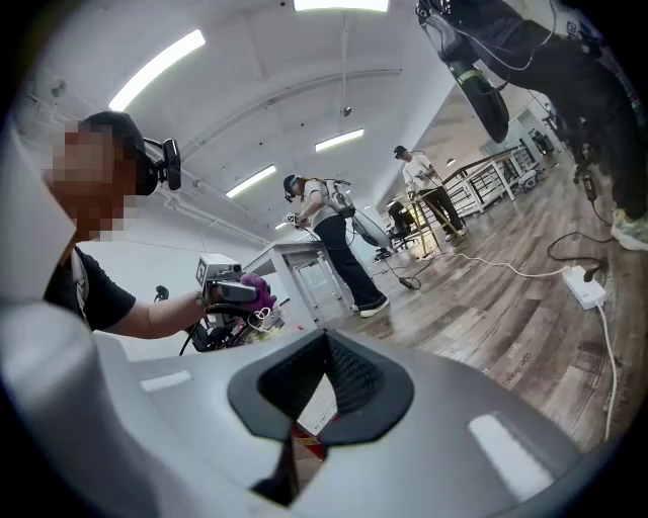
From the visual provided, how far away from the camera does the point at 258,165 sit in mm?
3355

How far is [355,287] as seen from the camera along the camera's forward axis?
118.0 cm

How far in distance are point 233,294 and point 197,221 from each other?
432.8 cm

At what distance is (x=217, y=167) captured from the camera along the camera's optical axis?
106.22 inches

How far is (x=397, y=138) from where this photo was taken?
11.283ft

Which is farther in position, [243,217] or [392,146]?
[243,217]

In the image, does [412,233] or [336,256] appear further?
[412,233]

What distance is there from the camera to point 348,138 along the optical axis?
2853mm

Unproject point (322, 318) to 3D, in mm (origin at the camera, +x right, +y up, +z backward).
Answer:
(-59, -711, -1657)

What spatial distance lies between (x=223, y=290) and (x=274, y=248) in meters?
0.643

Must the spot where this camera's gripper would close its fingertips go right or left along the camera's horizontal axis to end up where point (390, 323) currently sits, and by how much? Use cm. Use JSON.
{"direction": "right", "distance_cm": 38.1}

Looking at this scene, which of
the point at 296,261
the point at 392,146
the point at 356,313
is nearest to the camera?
the point at 296,261

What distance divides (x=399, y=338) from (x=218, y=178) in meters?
4.396

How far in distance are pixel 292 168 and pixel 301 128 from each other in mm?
1285

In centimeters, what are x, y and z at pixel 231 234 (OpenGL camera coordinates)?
(-299.5, 65.6, -429.5)

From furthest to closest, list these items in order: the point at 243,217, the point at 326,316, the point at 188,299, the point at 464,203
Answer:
the point at 243,217 > the point at 464,203 > the point at 326,316 > the point at 188,299

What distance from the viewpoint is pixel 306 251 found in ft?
4.102

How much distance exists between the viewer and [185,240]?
2.553m

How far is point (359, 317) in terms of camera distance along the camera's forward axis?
1.165 m

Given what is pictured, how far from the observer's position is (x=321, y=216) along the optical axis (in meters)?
1.219

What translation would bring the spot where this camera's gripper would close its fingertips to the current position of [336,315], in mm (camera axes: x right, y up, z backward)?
(99, -563, -1407)

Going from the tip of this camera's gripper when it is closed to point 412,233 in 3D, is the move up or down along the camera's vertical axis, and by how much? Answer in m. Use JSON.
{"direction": "up", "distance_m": 0.604}

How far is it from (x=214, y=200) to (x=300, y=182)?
3.482 metres

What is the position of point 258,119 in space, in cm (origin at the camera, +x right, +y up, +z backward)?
(-131.1, 257.5, -220.2)

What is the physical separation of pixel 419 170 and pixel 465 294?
183.3cm

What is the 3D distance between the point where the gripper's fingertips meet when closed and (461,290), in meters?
0.965

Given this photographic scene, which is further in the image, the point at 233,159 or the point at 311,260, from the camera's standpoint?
the point at 233,159
